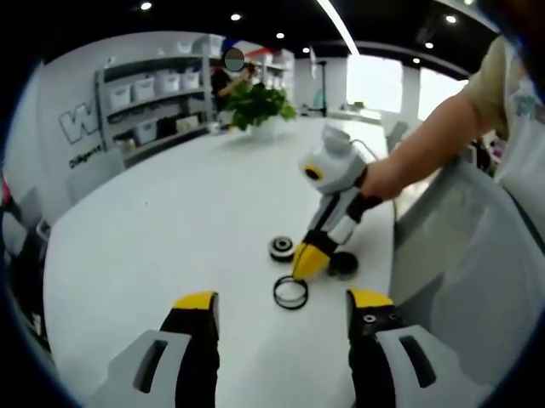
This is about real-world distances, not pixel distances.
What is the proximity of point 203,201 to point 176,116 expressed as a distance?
8.397 feet

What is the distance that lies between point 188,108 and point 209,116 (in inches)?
20.55

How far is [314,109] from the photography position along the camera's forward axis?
1.825 metres

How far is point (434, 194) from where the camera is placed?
0.233 m

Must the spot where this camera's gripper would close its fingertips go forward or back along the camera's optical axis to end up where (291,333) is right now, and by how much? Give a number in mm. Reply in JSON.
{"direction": "forward", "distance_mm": 56}

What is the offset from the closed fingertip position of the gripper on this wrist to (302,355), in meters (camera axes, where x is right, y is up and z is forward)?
(0.022, -0.100, 0.033)

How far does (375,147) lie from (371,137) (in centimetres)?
29.2

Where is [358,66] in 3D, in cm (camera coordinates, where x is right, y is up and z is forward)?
(207.1, 371.3, 327.4)

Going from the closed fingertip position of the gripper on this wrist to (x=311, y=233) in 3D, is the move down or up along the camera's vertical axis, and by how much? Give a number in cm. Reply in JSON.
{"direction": "up", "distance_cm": 2.6}

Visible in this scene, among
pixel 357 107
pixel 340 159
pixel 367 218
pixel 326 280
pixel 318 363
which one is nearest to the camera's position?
pixel 318 363

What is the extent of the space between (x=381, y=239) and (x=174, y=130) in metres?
2.479

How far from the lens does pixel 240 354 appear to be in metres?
0.150

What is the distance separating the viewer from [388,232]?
298mm

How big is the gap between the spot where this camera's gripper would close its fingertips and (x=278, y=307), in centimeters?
10.7

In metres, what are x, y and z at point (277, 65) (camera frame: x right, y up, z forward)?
(-0.039, 3.035, 2.918)

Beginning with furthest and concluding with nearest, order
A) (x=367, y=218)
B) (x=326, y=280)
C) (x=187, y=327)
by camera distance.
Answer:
(x=367, y=218), (x=326, y=280), (x=187, y=327)

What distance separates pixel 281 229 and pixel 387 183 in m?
0.192

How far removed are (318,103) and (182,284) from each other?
215.2cm

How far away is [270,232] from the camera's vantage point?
0.316 meters

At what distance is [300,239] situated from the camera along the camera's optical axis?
300mm

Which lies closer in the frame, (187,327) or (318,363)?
(187,327)

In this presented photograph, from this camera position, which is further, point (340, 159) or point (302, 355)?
point (340, 159)

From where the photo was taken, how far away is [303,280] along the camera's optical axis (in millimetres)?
229

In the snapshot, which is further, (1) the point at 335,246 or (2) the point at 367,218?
(2) the point at 367,218

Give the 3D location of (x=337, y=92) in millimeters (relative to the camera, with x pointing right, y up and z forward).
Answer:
(1552, 3115, 3902)

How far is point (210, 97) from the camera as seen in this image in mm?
1979

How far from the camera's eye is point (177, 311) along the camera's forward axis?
0.248ft
